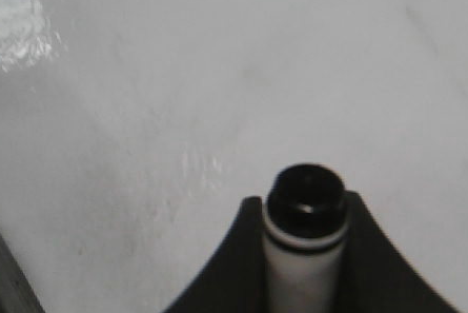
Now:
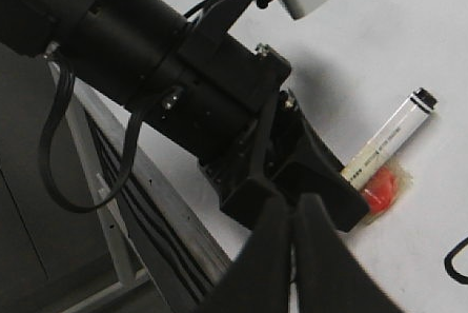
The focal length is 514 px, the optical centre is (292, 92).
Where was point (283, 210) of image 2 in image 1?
on the gripper
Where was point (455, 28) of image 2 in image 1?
[349, 78]
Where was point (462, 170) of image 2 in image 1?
hidden
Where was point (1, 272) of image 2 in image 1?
out of view
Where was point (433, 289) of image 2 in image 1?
out of view
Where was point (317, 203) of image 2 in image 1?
on the gripper
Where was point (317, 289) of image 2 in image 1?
on the gripper
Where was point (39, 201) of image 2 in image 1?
out of view
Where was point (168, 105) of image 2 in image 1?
moved
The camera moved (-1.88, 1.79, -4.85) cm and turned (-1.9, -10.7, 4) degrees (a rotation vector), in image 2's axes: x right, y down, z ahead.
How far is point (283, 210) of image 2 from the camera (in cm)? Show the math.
Match in image 1: it moves with the camera, so can't triangulate
Depth by eye ≈ 10.2 cm
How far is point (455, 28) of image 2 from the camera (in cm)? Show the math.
Match in image 1: (349, 78)
Lens distortion: small
Corrected for the turn = (349, 78) rotated by (1.9, 10.7, -4) degrees = (448, 52)
Parallax in y = 52 - 28 = 24 px
Pixels from centre = 52 - 92 = -40 px
Depth = (focal length · move down - pixels from centre · move ahead) / parallax = (514 · 1.79 - (-40) · (-4.85)) / 24 = (920.06 - 194) / 24 = 726.06 / 24 = 30.3 cm
